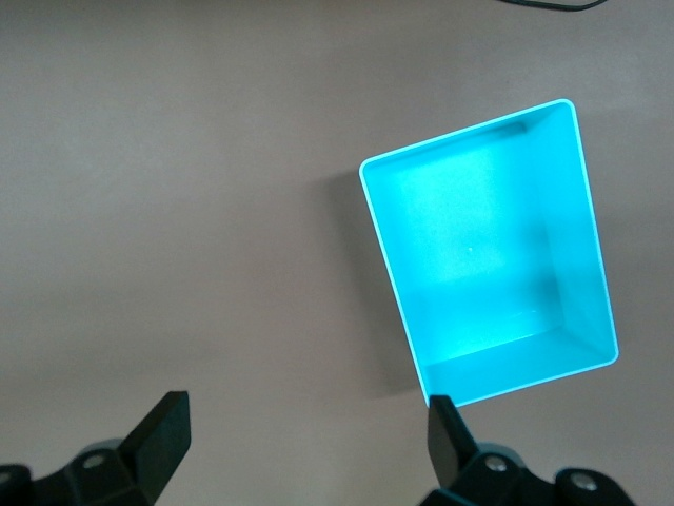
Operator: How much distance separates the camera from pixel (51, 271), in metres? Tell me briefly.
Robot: The z-distance from the camera to pixel (51, 271) is 0.570 m.
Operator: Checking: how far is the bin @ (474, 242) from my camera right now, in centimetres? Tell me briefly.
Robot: Along the camera's viewing axis, the bin @ (474, 242) is 56.2 cm out.
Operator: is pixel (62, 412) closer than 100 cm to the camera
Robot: Yes
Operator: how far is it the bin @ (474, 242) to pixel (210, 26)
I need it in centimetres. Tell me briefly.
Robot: The vector from the bin @ (474, 242) to pixel (210, 26) has a length of 44.5 cm.
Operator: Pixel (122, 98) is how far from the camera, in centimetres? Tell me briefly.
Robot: From the lens, pixel (122, 98) is about 52.5 cm away.
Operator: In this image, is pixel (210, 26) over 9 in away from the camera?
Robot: Yes
